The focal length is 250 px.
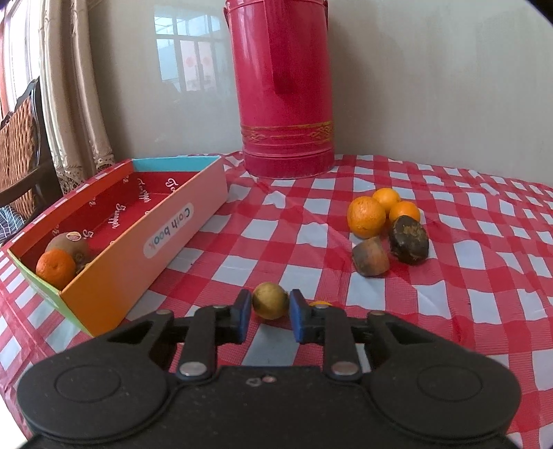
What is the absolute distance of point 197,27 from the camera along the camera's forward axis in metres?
0.387

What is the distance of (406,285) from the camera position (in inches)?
6.90

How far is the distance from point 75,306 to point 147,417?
0.136 metres

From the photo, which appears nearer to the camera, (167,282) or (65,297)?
(65,297)

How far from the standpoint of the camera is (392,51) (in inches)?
12.46

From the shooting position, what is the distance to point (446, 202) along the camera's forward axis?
0.869ft

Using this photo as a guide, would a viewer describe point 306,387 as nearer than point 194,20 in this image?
Yes

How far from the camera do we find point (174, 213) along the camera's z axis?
0.723 ft

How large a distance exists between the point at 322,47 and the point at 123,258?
13.61 inches

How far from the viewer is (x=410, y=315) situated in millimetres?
153

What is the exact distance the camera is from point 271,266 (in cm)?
21.4

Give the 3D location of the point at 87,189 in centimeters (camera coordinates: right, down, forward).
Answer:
(-23.8, -5.9, 27.2)

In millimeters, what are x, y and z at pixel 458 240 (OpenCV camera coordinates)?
(189, 5, 208)

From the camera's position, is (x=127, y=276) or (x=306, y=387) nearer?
(x=306, y=387)

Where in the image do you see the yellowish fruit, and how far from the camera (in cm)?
(270, 299), 13.6 cm

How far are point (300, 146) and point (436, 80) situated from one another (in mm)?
287

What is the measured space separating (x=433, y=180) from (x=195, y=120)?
48.3 cm

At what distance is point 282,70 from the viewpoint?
26.7 centimetres
